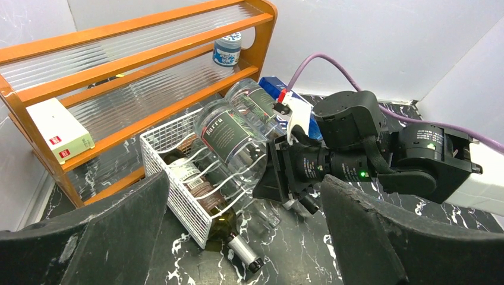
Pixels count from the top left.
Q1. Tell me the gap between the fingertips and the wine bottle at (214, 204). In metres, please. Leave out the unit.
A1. 0.342

